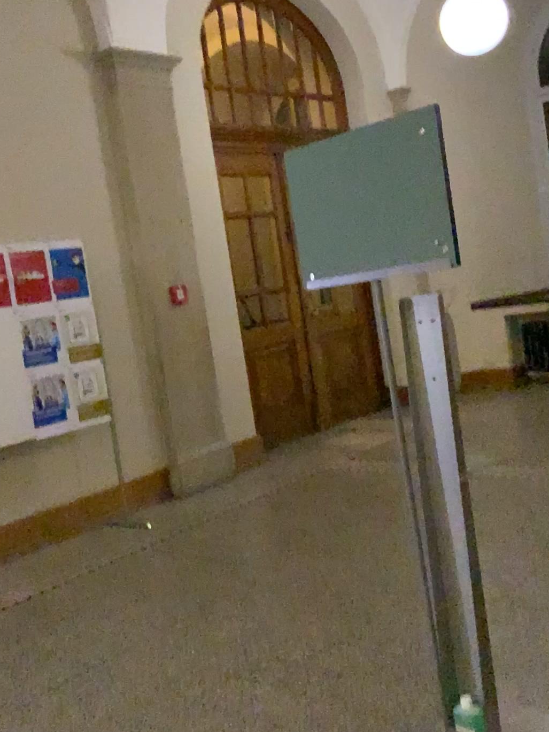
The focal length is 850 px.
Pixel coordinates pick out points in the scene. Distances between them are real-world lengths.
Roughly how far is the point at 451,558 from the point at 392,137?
122cm

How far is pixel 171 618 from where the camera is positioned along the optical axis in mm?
3976

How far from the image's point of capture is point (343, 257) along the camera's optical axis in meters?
2.32

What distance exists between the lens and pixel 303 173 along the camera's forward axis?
2.38 metres

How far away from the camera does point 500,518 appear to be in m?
4.81

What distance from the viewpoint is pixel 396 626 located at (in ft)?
11.7

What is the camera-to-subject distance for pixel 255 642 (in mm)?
3584

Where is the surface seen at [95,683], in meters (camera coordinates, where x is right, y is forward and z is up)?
(-0.70, 3.38, -1.24)

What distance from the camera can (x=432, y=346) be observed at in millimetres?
2472

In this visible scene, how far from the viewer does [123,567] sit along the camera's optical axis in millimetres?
4874

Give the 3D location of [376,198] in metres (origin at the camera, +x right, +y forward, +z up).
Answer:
(0.27, 2.24, 0.44)

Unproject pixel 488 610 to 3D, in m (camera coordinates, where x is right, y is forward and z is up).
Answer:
(0.86, 3.56, -0.99)

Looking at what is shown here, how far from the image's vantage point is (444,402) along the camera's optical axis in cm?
256
